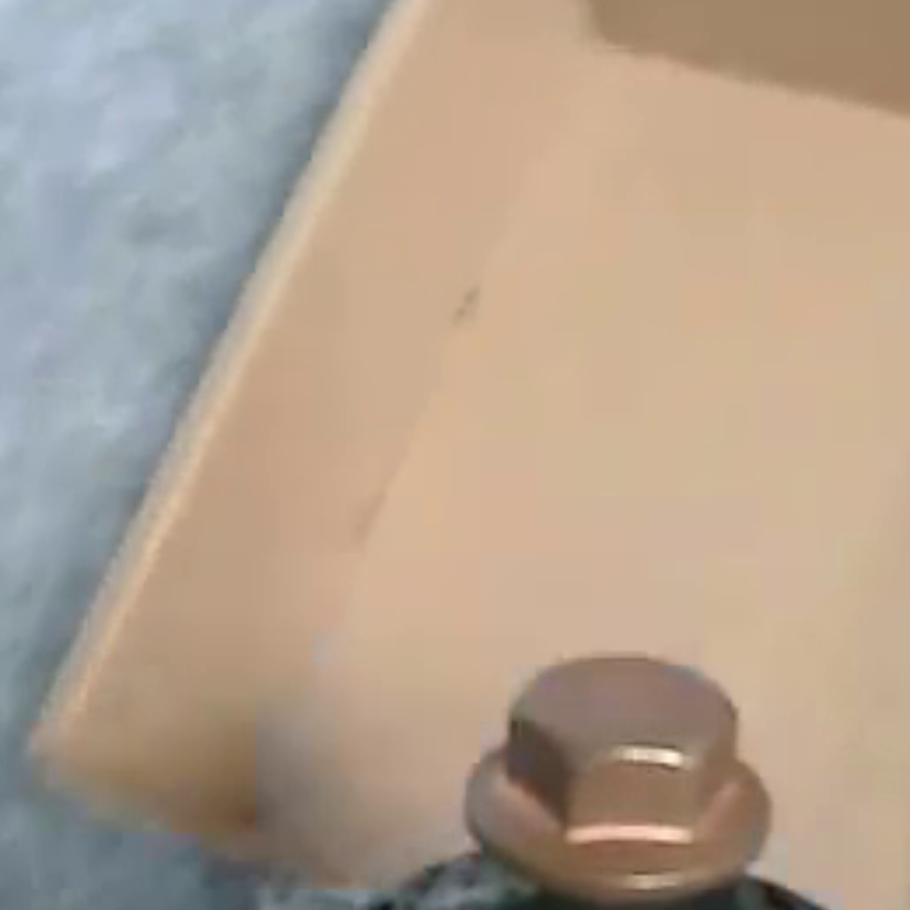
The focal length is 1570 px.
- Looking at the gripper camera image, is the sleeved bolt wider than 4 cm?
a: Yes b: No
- b
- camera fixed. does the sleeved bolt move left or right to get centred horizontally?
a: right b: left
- b
